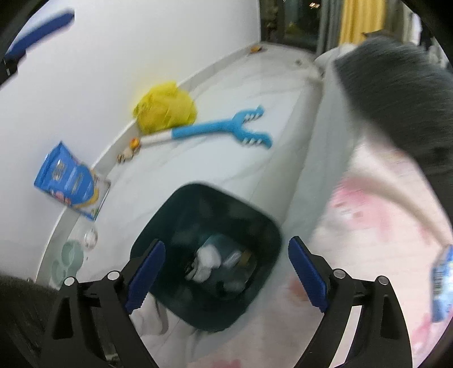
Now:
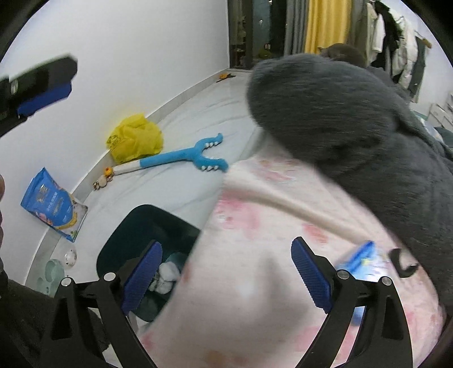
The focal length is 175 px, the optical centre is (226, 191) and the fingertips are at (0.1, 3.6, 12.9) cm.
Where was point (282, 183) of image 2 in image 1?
[400, 176]
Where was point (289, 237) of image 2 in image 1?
[411, 239]
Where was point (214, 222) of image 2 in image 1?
[338, 219]
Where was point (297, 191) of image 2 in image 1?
[411, 188]
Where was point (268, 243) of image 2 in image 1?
[398, 247]
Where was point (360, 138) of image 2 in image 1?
out of view
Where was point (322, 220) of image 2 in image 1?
[429, 222]
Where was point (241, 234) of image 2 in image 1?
[375, 236]
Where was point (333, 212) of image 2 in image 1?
[435, 213]
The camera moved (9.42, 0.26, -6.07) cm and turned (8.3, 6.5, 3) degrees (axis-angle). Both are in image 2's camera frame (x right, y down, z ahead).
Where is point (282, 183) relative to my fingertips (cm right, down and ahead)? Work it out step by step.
Same point in image 1: (400, 176)
Lens distortion: too large to triangulate
Depth ≈ 18.9 cm
Right of the camera ≈ 6.4 cm
Down from the camera ≈ -0.9 cm
From the fingertips = (right, down, depth) − fingertips = (6.4, -0.9, 18.9) − (0.1, 3.6, 12.9) = (6.3, -4.5, 6.0) cm
Between the fingers? no
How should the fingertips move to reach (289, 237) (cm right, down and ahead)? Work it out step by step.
Same point in image 1: (411, 239)
Lens distortion: too large to triangulate
Depth ≈ 15.1 cm
Right of the camera ≈ 5.9 cm
Down from the camera ≈ 4.3 cm
From the fingertips = (right, down, depth) − fingertips = (5.9, 4.3, 15.1) − (0.1, 3.6, 12.9) = (5.8, 0.7, 2.2) cm
Between the fingers? no
